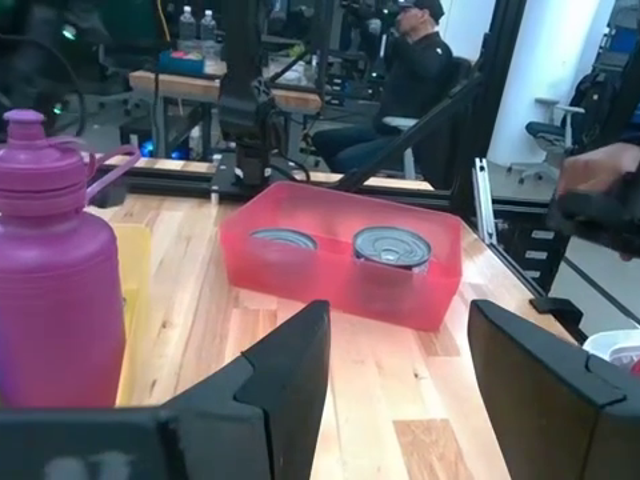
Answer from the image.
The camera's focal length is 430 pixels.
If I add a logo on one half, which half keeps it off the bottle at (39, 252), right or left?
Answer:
right
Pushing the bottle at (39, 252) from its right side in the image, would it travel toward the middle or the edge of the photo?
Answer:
the edge
